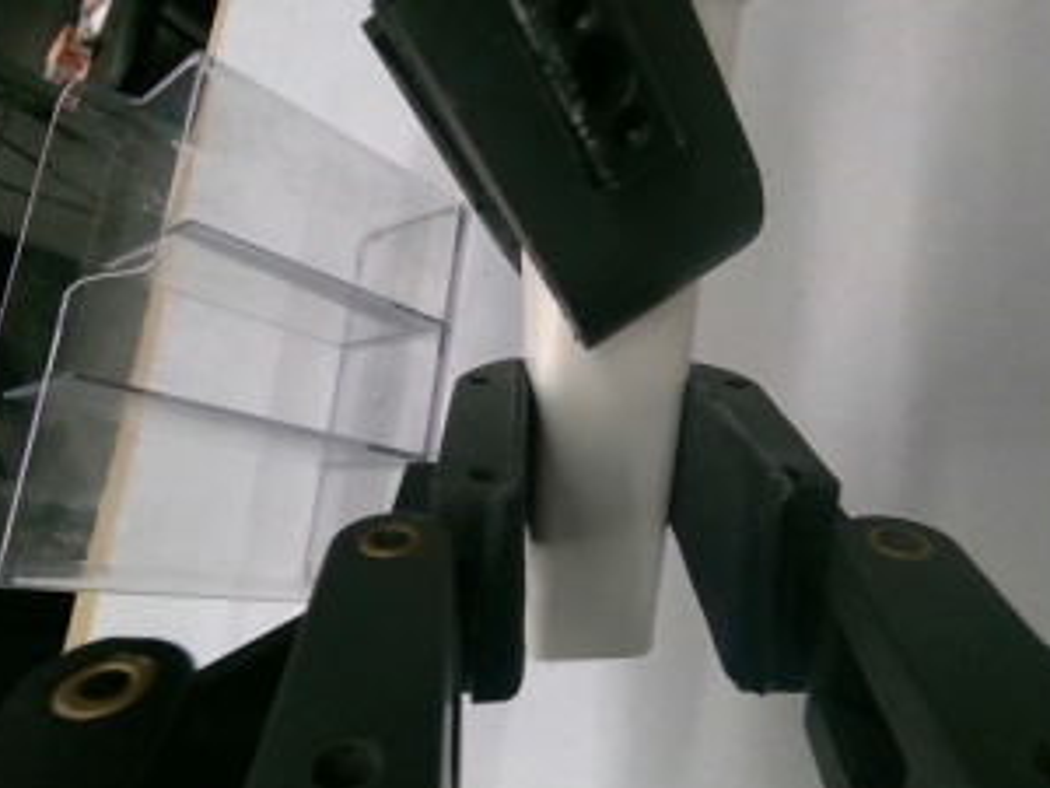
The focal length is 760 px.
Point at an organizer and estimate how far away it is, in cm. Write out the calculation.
Position in the image: (208, 404)
Edge pixels: (159, 589), (287, 101)
Size in the image = √((287 − 159)² + (589 − 101)²) = 505 px
Actual size ≈ 12.4 cm
Distance = focal length × actual size / size in the image = 760 × 12.4 / 505 = 18.7 cm
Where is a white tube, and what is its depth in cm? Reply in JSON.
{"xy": [607, 390], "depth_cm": 9.2}
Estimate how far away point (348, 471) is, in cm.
20.7
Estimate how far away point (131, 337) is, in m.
0.164
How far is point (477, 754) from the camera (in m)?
0.191
